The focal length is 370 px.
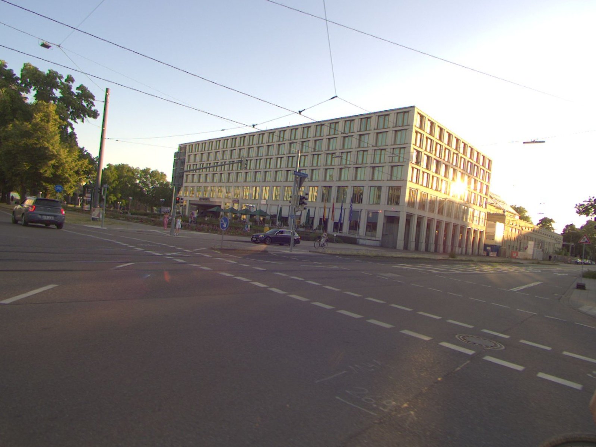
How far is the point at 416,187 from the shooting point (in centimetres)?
6145

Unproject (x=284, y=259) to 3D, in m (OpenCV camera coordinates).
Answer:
(-0.60, 1.58, 17.04)

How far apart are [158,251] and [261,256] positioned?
443 cm

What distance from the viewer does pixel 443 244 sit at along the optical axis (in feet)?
235

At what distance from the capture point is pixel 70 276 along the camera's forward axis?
24.8ft

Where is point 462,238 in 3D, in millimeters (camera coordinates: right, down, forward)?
(35715, 3072, 77676)

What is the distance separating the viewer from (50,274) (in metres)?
7.52

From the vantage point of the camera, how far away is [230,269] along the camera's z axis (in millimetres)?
11175

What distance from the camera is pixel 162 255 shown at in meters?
12.9

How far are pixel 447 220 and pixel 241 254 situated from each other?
62.6 meters

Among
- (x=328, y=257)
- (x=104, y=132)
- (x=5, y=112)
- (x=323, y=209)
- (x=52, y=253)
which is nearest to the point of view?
(x=52, y=253)

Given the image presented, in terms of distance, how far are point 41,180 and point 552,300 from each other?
153 ft

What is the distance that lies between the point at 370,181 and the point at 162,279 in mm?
59223

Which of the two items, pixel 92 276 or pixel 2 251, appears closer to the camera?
pixel 92 276

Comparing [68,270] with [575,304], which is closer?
[68,270]

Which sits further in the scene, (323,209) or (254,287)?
(323,209)

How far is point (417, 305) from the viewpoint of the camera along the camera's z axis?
8.87m

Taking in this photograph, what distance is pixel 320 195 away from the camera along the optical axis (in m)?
73.1

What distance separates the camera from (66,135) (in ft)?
156

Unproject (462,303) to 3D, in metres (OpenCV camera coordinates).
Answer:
(4.74, 2.21, 10.30)

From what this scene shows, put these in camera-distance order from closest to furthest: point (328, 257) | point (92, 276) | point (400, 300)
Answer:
point (92, 276), point (400, 300), point (328, 257)

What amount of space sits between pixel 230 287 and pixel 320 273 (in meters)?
4.91

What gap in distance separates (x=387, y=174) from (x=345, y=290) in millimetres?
55136
